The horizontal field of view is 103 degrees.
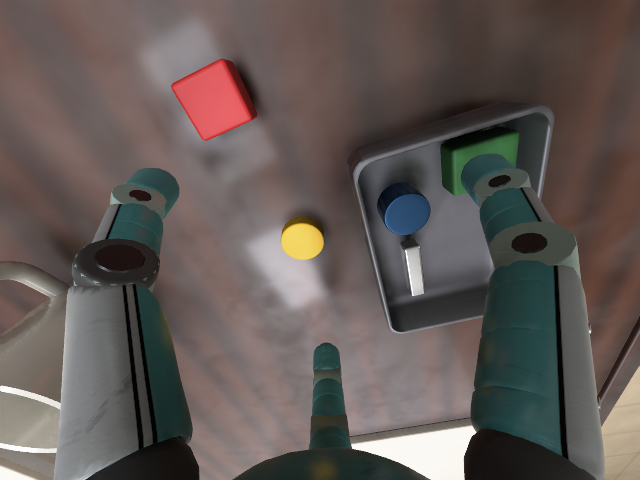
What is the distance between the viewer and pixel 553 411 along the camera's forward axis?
41 mm

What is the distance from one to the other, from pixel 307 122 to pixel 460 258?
139mm

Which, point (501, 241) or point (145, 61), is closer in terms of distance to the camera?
point (501, 241)

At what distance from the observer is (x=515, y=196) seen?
80mm

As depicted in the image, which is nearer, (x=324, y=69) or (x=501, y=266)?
(x=501, y=266)

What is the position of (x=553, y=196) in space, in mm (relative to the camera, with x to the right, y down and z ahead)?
(148, -27, 161)

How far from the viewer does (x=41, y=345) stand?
13.6cm

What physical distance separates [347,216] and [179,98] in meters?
0.107

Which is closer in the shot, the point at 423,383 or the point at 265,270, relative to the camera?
the point at 265,270

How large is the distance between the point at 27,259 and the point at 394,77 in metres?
0.263

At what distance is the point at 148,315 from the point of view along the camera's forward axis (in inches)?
2.32

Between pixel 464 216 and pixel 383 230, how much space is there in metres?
0.052

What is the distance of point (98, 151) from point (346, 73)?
0.140m

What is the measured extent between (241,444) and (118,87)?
16.17 inches

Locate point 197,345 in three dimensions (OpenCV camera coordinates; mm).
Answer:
(-111, 96, 230)

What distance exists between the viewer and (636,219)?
171 millimetres

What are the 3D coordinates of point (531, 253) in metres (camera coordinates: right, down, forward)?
(0.053, 0.003, 0.063)

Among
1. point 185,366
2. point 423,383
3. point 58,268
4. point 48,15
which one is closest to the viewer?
point 48,15

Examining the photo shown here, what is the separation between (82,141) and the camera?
0.138m

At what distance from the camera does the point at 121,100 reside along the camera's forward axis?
5.03 inches

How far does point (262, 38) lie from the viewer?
11.6 cm

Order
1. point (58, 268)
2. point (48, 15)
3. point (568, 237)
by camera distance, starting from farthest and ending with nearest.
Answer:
1. point (58, 268)
2. point (48, 15)
3. point (568, 237)

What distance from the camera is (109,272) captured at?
6.2 centimetres
